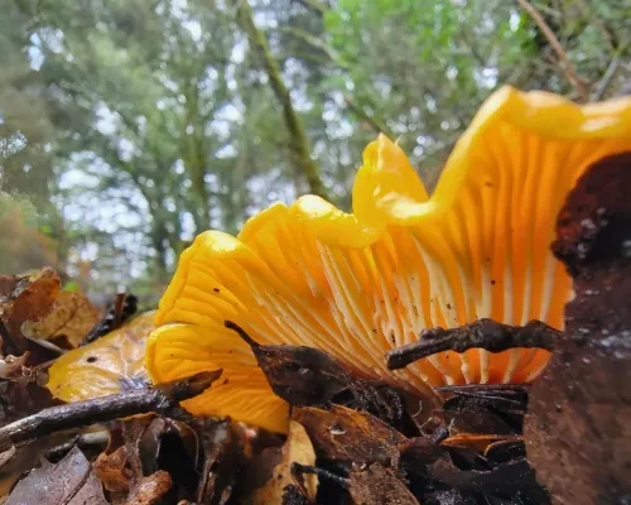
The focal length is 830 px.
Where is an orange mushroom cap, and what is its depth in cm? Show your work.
Pixel: (104, 364)
Opposite edges: (52, 393), (154, 328)
Size in pixels = √((154 − 52)² + (393 − 328)²) = 121 px
True size ≈ 2.8 cm
Depth = focal length × true size ÷ size in pixels = 830 × 2.8 ÷ 121 = 19.2 cm
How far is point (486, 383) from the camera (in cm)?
14.1
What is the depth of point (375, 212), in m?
0.120
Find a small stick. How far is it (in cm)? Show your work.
Pixel: (472, 340)
Opposite edges: (386, 354), (559, 332)
Size in pixels = √((559 − 386)² + (354 − 332)²) = 174 px
True size ≈ 2.5 cm
Depth = focal length × true size ÷ size in pixels = 830 × 2.5 ÷ 174 = 11.9 cm
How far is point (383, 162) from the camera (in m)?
0.123
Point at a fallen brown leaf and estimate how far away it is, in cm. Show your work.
Pixel: (350, 434)
Opposite edges: (292, 415), (398, 450)
Size in pixels = √((398 − 292)² + (450 − 415)²) = 112 px
True size ≈ 2.0 cm
Depth = focal length × true size ÷ size in pixels = 830 × 2.0 ÷ 112 = 14.8 cm
